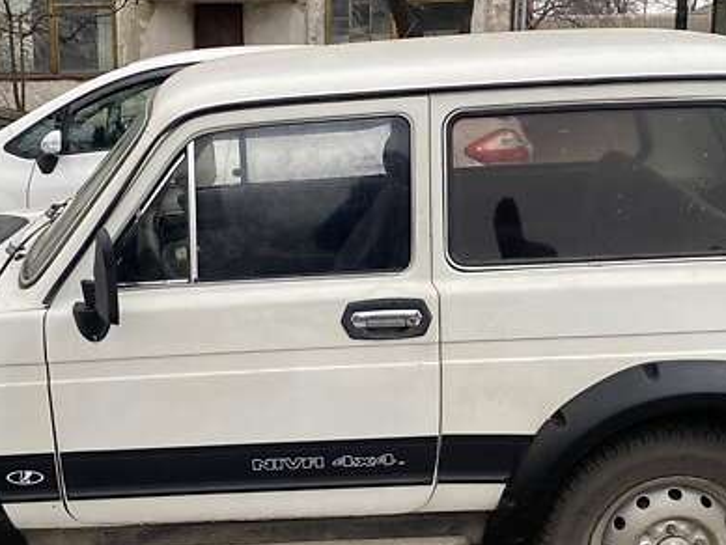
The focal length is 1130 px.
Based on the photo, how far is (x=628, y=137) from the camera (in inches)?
134

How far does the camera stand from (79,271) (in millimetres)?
3293

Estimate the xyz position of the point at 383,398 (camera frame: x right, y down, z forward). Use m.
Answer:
(0.06, 0.37, 3.32)

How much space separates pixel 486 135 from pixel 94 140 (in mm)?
4546

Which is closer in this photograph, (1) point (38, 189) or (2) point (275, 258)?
(2) point (275, 258)

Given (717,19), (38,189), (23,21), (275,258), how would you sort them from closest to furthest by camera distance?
1. (275,258)
2. (38,189)
3. (23,21)
4. (717,19)

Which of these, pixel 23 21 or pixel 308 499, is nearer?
pixel 308 499

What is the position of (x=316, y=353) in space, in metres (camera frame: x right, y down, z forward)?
(-0.14, 0.24, 3.28)

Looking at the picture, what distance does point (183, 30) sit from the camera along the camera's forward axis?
20.6m

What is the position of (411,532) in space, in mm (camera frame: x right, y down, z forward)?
(151, 815, 3503)

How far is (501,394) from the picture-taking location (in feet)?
11.0

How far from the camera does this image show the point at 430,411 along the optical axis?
11.0 feet

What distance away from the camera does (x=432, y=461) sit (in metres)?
3.38

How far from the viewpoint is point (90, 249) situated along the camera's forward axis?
3291 mm

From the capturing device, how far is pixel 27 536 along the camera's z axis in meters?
3.42

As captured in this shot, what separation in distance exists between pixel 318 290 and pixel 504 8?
54.5 ft

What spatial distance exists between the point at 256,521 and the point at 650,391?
1.24m

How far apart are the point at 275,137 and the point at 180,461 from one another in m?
1.01

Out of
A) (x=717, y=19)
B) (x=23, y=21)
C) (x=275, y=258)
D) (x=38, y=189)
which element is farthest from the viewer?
(x=717, y=19)

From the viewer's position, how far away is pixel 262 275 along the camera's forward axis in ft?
10.9

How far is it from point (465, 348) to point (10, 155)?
516cm

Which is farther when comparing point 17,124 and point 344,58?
point 17,124

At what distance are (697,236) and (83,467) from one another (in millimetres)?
1955
